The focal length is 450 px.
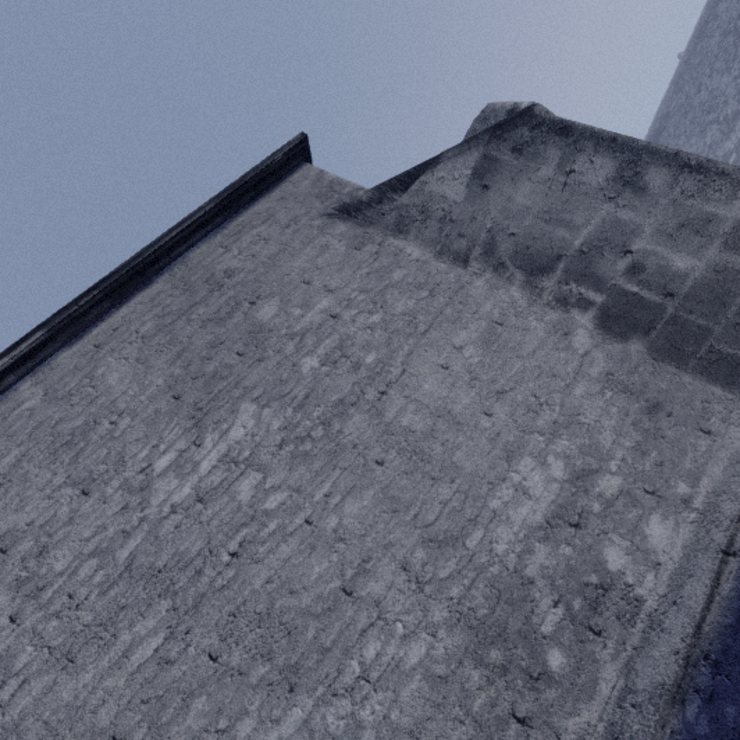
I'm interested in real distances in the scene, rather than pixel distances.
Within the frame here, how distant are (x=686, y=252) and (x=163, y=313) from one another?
4490 mm

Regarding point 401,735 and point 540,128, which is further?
point 540,128

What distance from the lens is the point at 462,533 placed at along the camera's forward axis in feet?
9.83

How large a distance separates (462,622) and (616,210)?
326cm

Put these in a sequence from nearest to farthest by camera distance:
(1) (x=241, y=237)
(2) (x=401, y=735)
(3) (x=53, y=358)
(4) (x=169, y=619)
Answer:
(2) (x=401, y=735) → (4) (x=169, y=619) → (3) (x=53, y=358) → (1) (x=241, y=237)

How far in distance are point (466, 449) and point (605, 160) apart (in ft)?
8.42

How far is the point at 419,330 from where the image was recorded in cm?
393

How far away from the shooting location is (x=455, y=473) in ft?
10.6

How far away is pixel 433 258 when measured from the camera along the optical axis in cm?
438

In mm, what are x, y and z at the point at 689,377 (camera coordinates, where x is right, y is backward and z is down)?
(2401, -3487, 55)

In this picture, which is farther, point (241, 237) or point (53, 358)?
point (241, 237)

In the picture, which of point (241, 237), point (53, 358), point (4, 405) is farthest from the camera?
point (241, 237)

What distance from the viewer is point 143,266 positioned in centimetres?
446

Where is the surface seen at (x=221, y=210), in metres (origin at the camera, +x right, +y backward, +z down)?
(-1.65, -4.88, -1.78)

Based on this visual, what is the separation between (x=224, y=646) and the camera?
2.74 metres

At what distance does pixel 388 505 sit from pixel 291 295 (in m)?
2.21

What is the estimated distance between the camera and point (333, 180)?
5.19 metres

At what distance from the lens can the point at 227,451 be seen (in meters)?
3.44

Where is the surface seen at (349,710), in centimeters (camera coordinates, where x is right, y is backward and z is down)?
(-12, -253, 193)

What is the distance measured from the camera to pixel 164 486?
131 inches

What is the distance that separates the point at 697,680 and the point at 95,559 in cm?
371

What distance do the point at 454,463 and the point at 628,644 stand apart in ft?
4.58

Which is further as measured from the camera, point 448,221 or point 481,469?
point 448,221
